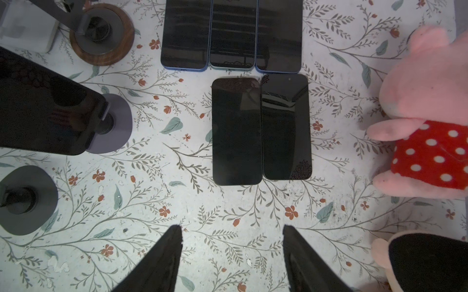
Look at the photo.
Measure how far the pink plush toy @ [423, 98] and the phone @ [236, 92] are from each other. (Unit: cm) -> Somewhere around 22.4 cm.
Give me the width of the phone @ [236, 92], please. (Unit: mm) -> Maybe 71 mm.
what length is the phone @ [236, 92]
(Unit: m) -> I make the phone @ [236, 92] about 0.147 m.
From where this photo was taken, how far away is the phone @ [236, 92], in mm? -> Somewhere near 245 mm.
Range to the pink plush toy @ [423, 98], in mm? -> Close to 191 mm.
